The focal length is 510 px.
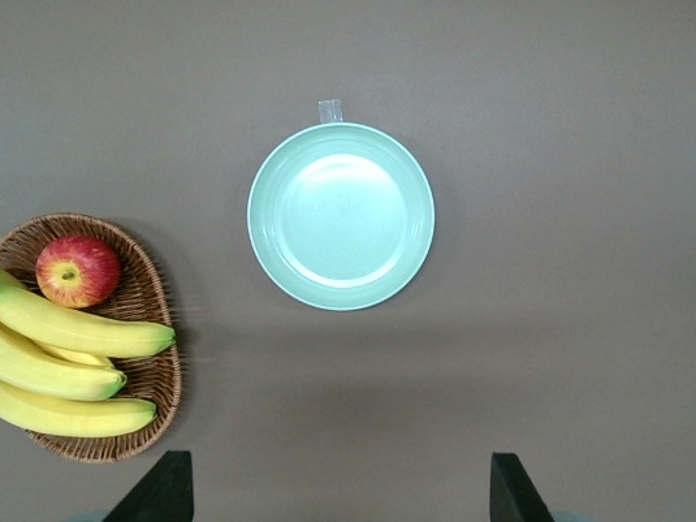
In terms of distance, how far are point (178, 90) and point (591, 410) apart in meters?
0.583

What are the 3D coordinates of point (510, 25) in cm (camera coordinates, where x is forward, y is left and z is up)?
(52.6, -17.2, 24.8)

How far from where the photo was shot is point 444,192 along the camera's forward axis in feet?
1.795

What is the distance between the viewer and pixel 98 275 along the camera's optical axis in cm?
52.9

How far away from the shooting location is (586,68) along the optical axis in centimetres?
52.3

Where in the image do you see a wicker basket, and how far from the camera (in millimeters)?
(158, 315), 562 millimeters

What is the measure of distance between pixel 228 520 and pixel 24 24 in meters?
0.607

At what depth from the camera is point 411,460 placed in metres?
0.578

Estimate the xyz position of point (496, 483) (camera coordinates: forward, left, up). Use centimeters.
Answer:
(13.6, -4.1, -6.2)

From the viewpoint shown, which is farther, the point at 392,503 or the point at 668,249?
the point at 392,503

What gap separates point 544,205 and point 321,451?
377 millimetres

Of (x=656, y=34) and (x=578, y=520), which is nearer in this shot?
(x=656, y=34)

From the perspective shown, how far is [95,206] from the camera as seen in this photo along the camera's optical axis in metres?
0.582

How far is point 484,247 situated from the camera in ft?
1.800

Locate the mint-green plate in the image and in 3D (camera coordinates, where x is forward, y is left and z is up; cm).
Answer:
[341,215], at (55.3, 0.6, 4.9)

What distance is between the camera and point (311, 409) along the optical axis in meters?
0.582

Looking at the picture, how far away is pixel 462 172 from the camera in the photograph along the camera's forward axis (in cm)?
54.4

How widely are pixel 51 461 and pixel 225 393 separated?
0.765 feet
